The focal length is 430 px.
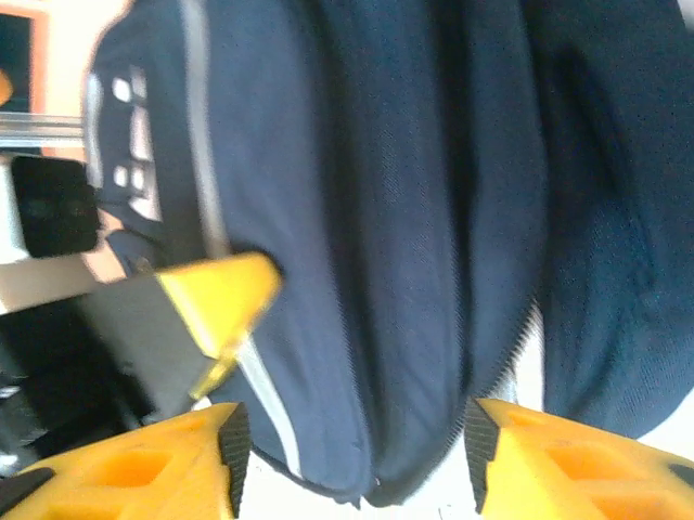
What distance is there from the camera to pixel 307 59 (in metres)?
0.132

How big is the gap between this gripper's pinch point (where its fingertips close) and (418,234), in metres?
0.063

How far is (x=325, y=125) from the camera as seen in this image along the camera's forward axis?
0.136 m

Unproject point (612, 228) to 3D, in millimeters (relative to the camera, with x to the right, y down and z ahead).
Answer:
(81, -11, 130)

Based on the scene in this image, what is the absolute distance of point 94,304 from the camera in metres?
0.159

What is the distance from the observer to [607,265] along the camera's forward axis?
0.132 meters

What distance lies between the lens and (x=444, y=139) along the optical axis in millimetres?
124

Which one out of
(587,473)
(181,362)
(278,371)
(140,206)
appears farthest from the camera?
(140,206)

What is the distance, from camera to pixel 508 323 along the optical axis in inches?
5.14

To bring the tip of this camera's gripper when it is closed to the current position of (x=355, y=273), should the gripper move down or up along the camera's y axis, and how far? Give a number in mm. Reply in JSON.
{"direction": "up", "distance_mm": 31}

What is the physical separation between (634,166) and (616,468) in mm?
91

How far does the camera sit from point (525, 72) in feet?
0.389

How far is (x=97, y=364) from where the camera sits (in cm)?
16.6

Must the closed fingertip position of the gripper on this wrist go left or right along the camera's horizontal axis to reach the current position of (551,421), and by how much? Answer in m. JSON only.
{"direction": "right", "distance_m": 0.034}

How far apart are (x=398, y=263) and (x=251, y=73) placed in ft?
0.265

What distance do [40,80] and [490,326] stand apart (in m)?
0.774

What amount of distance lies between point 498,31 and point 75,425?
0.191 m

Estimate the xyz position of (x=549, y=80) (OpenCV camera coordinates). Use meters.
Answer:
(0.061, -0.055, 0.127)

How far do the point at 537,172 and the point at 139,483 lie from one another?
0.386 feet

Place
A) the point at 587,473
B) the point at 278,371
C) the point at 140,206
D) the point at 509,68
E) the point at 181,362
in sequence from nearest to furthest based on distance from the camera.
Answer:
the point at 587,473 < the point at 509,68 < the point at 181,362 < the point at 278,371 < the point at 140,206

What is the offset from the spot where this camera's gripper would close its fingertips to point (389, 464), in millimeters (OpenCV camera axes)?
(15, 47, 80)

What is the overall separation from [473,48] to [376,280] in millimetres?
76

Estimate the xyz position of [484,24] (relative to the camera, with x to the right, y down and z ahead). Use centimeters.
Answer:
(3.9, -6.8, 12.1)

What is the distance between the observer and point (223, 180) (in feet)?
0.525

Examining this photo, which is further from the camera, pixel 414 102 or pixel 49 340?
pixel 49 340

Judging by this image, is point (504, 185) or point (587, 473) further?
point (504, 185)

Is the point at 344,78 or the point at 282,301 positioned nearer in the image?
the point at 344,78
